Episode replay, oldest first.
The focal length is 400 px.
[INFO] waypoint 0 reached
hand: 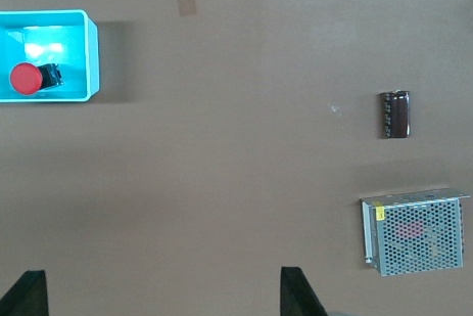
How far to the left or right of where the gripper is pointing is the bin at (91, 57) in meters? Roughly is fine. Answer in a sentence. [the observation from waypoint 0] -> It comes to 0.11 m left.
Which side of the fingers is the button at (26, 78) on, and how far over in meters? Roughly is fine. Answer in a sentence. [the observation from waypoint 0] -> My estimate is 0.19 m left.
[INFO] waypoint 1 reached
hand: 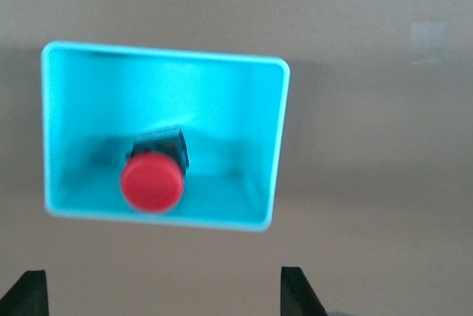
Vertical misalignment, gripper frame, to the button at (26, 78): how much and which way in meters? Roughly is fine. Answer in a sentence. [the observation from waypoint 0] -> Nudge it 0.09 m up.
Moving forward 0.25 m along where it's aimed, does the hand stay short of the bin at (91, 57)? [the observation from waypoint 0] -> yep
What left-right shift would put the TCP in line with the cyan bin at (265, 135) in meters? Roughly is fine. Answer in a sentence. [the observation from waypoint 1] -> I'd say 0.06 m right.
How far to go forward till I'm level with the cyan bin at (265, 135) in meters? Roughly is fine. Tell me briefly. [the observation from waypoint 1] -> Approximately 0.10 m.
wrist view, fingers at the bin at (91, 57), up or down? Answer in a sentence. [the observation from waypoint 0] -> It has to go up to point at the bin at (91, 57).
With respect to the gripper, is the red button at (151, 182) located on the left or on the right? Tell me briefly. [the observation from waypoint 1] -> Hmm, left.
